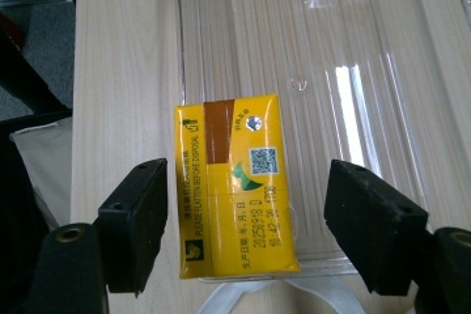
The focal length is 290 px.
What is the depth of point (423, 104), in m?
0.215
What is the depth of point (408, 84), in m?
0.220
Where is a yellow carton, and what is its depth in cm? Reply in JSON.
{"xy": [236, 234], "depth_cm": 9.5}
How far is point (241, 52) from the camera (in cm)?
24.1
